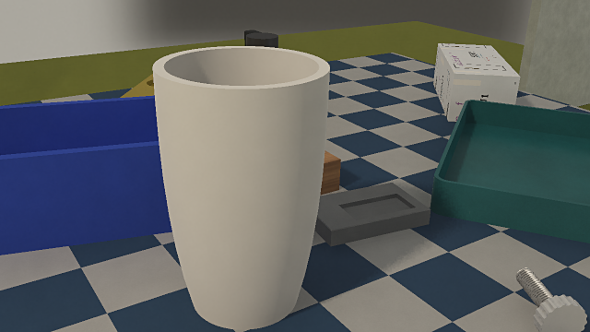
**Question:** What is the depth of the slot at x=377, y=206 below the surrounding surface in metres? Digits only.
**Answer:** 0.003

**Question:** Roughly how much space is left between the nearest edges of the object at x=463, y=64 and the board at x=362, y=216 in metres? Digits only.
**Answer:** 0.195

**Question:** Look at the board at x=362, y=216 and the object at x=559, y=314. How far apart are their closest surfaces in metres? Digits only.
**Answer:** 0.085

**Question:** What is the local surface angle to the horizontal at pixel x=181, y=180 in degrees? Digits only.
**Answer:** 87

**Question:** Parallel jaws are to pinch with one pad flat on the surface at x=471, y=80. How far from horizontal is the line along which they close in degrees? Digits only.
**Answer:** 0

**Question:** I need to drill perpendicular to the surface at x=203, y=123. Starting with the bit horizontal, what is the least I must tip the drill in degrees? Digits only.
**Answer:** 0

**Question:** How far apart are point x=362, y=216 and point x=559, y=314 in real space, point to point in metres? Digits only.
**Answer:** 0.143

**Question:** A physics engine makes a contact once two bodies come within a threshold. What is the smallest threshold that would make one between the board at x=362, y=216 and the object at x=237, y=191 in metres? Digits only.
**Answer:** 0.042

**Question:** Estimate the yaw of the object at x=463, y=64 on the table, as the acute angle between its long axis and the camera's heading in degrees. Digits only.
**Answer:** 6

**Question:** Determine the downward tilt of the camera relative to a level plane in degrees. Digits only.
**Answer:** 23

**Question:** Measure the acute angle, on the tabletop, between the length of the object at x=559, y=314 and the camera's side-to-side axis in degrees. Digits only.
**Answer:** 84

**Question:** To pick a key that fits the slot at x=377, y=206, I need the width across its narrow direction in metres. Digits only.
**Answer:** 0.023

